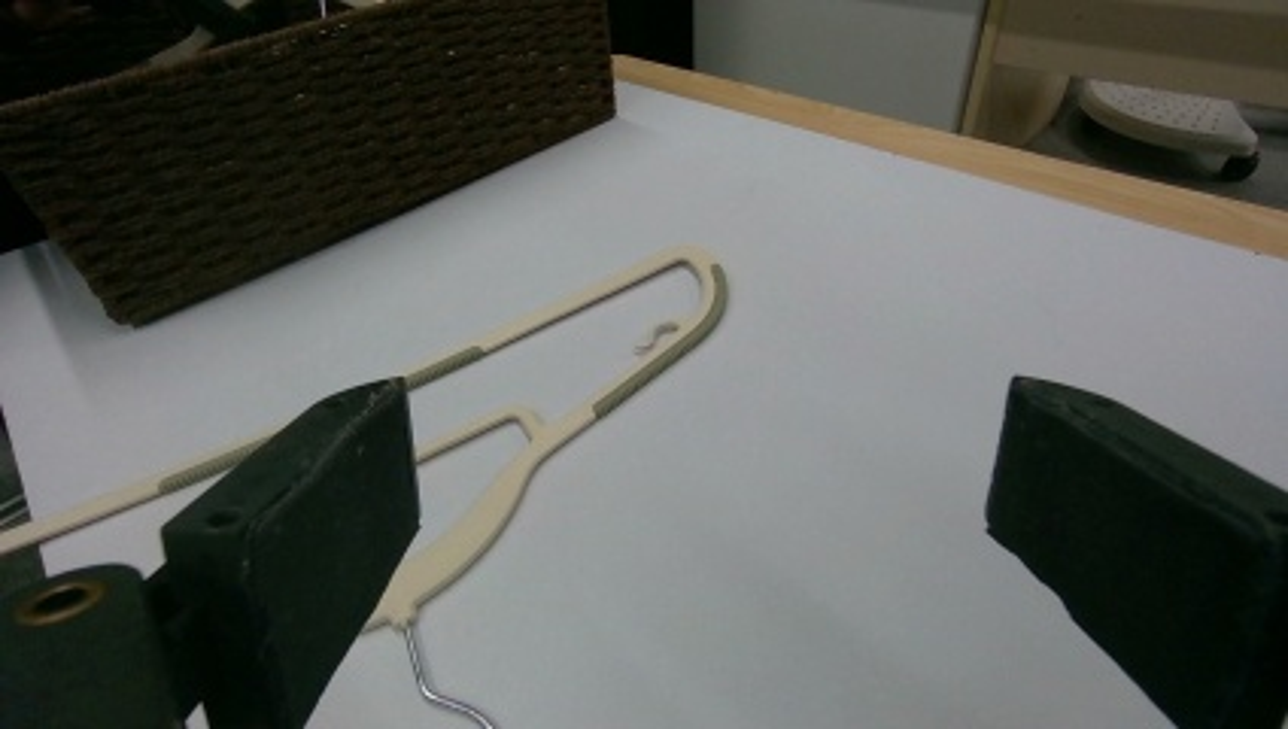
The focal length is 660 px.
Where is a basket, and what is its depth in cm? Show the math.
Location: (308, 156)
Opposite edges: (43, 223), (611, 66)
Size in the image = √((611 − 43)² + (223 − 66)²) = 589 px
True size ≈ 36.6 cm
Distance = focal length × true size / size in the image = 660 × 36.6 / 589 = 41.0 cm
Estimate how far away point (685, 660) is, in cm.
20.6
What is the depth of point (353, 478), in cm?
7.7
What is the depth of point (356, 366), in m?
0.33
